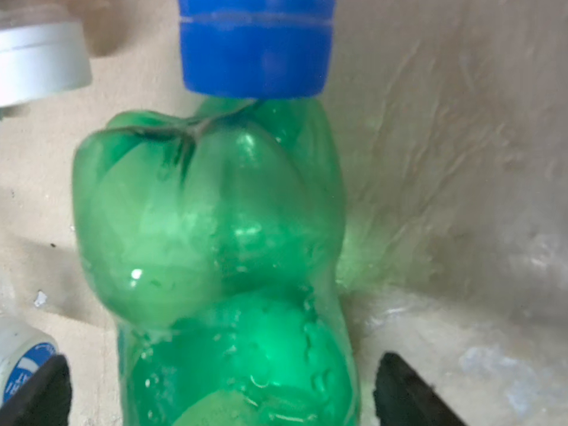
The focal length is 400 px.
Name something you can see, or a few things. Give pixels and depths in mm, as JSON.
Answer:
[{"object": "green bottle", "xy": [215, 250], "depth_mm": 74}]

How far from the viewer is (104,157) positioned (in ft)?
0.24

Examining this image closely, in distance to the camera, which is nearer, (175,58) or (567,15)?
(567,15)

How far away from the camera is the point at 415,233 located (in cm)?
12.0

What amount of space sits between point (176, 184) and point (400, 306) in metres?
0.08

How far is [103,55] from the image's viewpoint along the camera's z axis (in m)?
0.12

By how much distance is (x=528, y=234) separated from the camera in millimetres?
112

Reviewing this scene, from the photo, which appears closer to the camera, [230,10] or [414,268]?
[230,10]

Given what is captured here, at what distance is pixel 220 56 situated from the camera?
70 mm

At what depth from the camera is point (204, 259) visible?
0.07 meters

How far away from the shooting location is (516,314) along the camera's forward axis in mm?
121

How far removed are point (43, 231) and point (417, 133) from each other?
150 mm

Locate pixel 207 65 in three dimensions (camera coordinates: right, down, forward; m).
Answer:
(-0.014, -0.026, 0.071)

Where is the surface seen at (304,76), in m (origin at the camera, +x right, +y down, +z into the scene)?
(0.003, -0.024, 0.074)

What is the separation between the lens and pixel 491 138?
106mm

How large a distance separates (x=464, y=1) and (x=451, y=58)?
0.49 inches

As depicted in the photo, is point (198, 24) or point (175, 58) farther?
point (175, 58)
